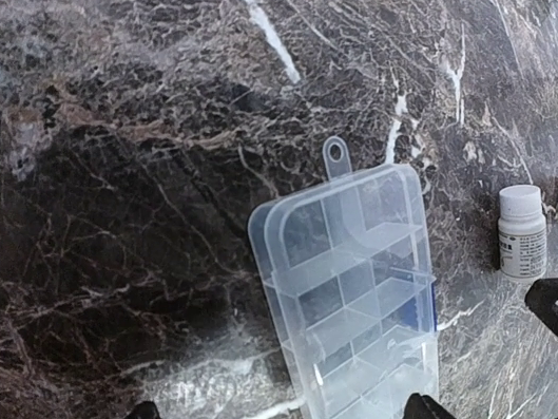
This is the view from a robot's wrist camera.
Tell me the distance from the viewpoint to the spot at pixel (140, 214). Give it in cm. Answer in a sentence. The distance between the lens and the spot at pixel (140, 214) is 9.7 centimeters.
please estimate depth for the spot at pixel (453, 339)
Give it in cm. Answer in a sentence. Along the camera's viewing axis, the spot at pixel (453, 339) is 18.9 centimeters out.
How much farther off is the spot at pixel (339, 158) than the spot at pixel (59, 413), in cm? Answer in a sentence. The front-to-back separation from the spot at pixel (59, 413) back to the spot at pixel (339, 158) is 5.2 centimeters.
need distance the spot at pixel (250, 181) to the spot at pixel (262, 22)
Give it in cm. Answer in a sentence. distance from the spot at pixel (250, 181) to the spot at pixel (262, 22) is roughly 5.6 centimeters
